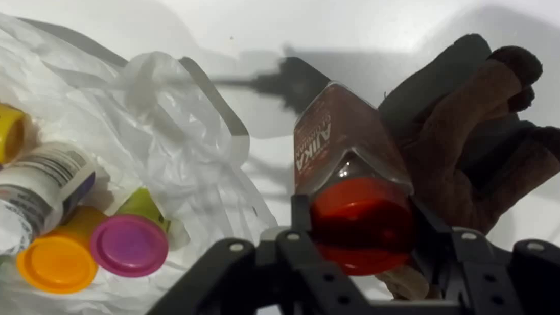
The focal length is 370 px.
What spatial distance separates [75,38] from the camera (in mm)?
254

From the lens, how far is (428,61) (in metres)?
0.263

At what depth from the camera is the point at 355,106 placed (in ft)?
0.662

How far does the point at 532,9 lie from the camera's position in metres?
0.250

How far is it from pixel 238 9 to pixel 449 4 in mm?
140

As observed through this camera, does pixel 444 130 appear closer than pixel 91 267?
Yes

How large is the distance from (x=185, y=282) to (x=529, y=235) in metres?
0.337

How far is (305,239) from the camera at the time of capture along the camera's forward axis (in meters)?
0.123

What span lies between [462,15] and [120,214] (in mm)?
267

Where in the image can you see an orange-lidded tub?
(58,265)

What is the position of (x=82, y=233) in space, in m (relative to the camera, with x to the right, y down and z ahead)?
(-0.140, 0.054, 0.269)

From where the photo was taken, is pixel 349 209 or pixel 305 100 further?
pixel 305 100

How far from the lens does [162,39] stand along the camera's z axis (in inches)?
10.05

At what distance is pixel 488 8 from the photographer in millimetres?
250

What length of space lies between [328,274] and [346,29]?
0.199 metres

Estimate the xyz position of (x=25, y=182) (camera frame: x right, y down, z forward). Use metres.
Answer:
(-0.150, 0.015, 0.225)

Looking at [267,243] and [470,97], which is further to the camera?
[470,97]

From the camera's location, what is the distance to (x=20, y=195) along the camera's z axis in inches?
8.53
